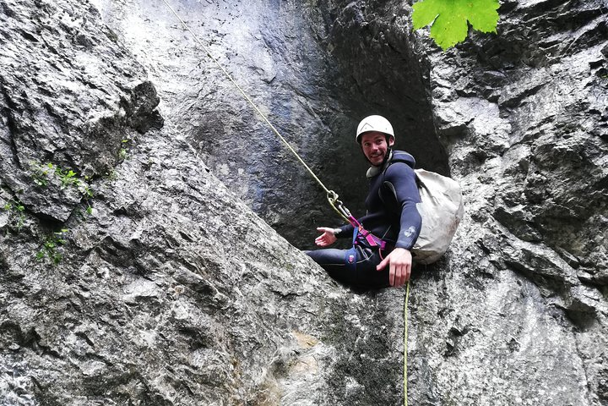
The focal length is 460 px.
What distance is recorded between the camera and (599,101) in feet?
11.0

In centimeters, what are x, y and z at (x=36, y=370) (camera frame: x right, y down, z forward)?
(-130, 82, 224)

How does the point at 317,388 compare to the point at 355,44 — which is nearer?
the point at 317,388

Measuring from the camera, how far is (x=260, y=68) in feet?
22.0

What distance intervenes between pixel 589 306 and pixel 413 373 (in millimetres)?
1265

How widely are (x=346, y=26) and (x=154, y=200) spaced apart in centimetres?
411

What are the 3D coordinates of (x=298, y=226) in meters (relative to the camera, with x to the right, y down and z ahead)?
(-0.07, 0.32, 6.23)

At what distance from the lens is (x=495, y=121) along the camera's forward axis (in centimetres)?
411

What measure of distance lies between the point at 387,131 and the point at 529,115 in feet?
3.97

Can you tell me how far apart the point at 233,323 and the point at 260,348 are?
0.25 m

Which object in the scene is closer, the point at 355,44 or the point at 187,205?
the point at 187,205

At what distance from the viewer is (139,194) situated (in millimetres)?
3123

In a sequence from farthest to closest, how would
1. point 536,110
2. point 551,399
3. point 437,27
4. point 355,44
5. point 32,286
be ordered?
1. point 355,44
2. point 536,110
3. point 551,399
4. point 32,286
5. point 437,27

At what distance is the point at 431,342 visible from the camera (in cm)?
326

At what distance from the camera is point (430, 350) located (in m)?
3.22

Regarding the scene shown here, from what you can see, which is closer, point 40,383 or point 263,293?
point 40,383

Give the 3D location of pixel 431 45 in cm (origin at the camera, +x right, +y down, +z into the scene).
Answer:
(128, -159, 462)

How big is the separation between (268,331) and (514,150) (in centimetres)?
249

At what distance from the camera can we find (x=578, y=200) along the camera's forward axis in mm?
3281

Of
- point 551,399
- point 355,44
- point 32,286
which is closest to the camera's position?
point 32,286

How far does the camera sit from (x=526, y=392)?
2965 millimetres

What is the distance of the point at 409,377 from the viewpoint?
3115 millimetres

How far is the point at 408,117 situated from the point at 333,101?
1.40 meters
